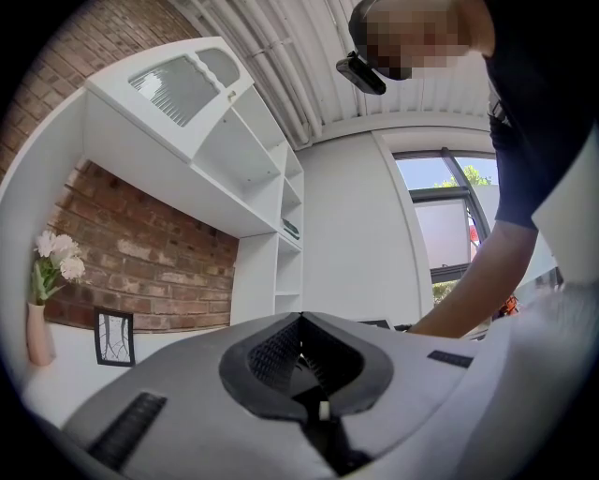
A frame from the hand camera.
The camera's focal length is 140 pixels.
Prompt: i need the depth for pixel (214, 200)
[millimetres] Roughly is fine. Just the number.
Response: 388

Prompt: Next, the distance between pixel (214, 200) and pixel (399, 122). [millimetres] Roughly is fine. Just the number.
Response: 2153

Prompt: Depth reading at pixel (395, 126) in millimetres? Roughly is fine. Just the number.
Response: 1284

Prompt: In terms of distance to the camera, which is greater: pixel (398, 311) or pixel (260, 202)?
Response: pixel (398, 311)

